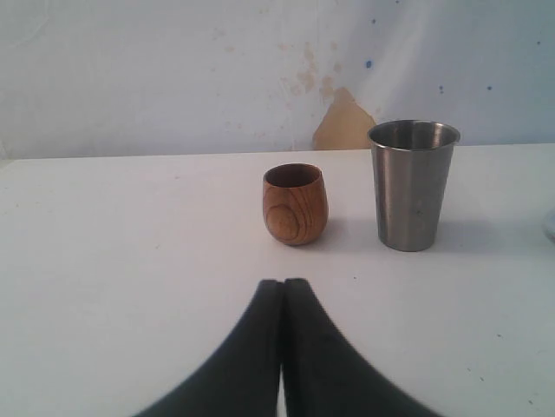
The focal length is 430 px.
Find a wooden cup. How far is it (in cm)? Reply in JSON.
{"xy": [295, 204], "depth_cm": 44.3}
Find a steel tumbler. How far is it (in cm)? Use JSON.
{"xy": [414, 184], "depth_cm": 40.7}
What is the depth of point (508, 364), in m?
0.325
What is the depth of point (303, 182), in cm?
49.9
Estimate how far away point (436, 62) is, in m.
0.704
